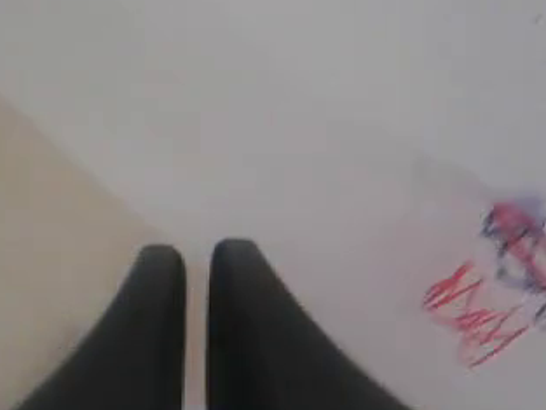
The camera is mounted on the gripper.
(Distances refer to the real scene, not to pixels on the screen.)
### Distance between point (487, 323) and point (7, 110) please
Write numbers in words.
Seventeen inches.

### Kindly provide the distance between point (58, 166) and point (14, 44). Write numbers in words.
Four inches.

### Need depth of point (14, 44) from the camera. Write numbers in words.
Twenty-six inches.

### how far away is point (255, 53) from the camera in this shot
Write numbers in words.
Twenty-six inches.

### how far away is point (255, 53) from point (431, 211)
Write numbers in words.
Seven inches.

